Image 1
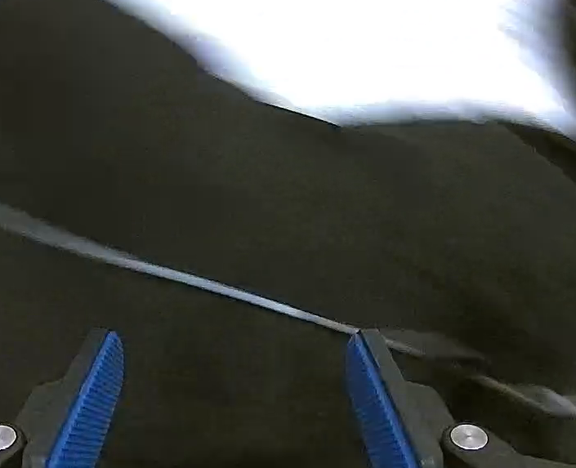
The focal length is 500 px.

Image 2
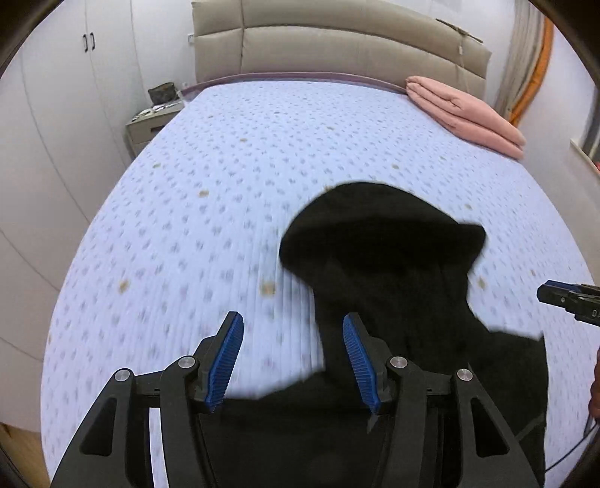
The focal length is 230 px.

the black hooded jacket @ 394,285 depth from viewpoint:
0.255 metres
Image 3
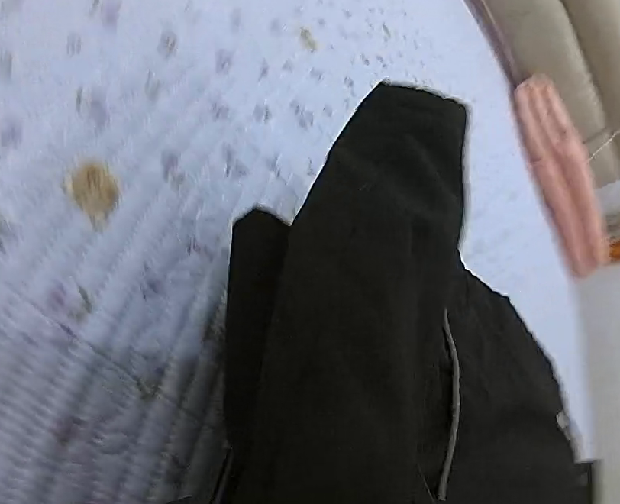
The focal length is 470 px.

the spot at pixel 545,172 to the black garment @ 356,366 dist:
1.419 metres
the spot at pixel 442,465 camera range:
0.142 metres
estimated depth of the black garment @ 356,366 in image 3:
0.105 metres
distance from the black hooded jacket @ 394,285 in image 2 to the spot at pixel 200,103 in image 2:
0.974 metres
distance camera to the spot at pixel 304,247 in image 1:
0.220 metres
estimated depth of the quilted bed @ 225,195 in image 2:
0.387 metres
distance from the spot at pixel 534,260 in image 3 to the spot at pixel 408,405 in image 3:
0.850 metres
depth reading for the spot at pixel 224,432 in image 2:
0.169 metres
